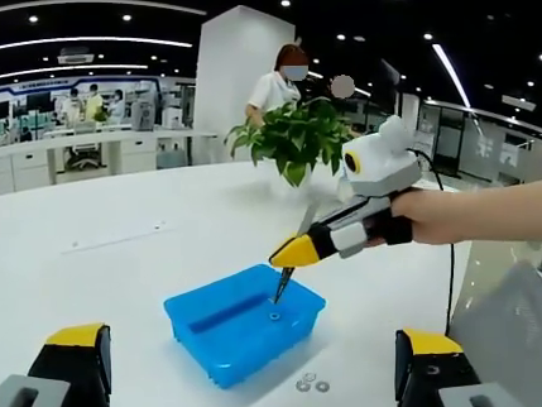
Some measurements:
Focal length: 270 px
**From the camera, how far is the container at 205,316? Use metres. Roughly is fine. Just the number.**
0.32

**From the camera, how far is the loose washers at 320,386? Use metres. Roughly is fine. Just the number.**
0.24

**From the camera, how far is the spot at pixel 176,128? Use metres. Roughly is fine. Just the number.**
3.18

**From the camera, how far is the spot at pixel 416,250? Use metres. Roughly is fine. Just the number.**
0.58

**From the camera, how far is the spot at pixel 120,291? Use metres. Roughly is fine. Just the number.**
0.35

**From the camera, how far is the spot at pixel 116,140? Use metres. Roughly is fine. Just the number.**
2.24

